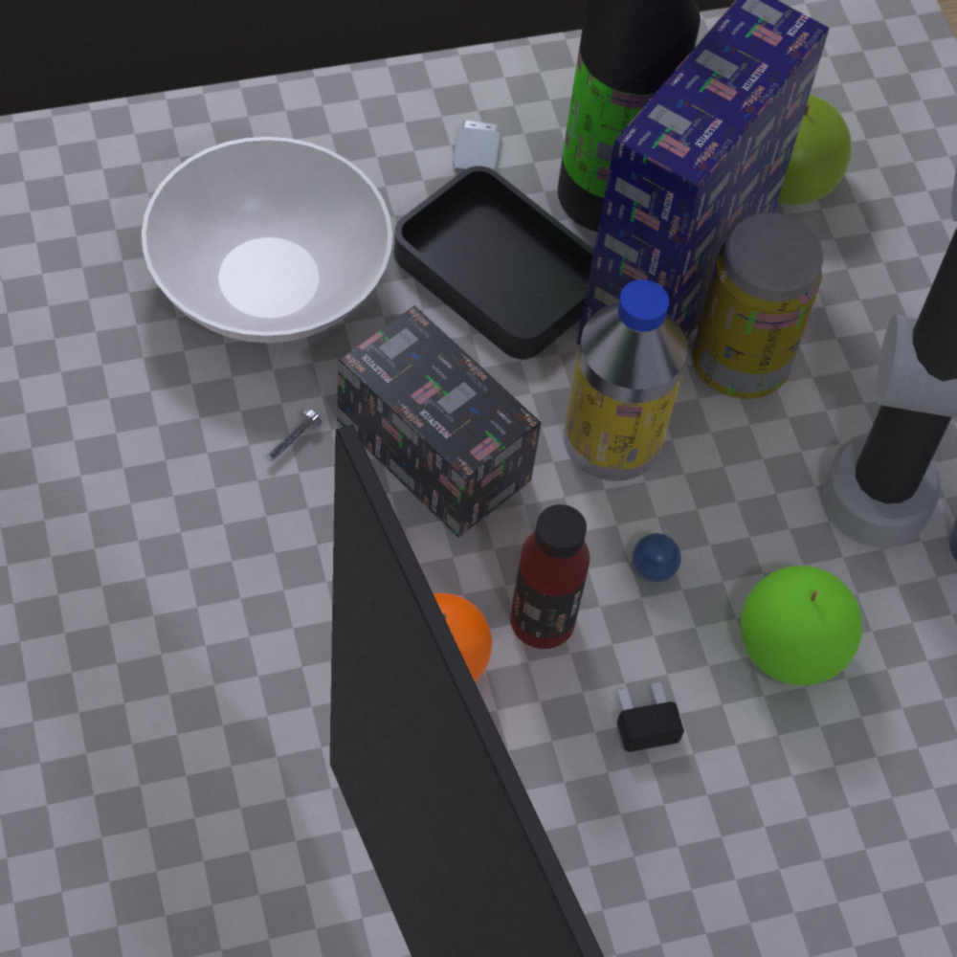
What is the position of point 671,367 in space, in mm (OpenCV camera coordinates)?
(121, -70, 1316)

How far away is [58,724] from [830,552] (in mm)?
511

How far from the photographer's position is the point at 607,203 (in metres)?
1.33

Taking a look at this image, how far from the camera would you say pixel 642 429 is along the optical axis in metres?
1.35

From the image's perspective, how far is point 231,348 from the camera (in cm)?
144.2

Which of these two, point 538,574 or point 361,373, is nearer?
point 538,574

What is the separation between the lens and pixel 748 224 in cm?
136.4

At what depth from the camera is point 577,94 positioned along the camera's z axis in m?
1.43

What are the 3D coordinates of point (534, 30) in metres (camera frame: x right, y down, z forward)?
(0.051, -0.406, 1.901)

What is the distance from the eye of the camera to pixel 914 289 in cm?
150.8

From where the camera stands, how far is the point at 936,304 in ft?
3.96

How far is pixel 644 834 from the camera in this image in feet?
4.20

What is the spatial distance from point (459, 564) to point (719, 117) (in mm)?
330

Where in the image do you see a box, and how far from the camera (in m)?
[436, 420], 1.335 m

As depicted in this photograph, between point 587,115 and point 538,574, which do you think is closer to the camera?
point 538,574

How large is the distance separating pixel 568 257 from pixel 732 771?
1.319 ft

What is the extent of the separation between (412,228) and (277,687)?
1.201ft

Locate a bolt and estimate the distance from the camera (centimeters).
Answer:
(307, 423), 140.4 centimeters
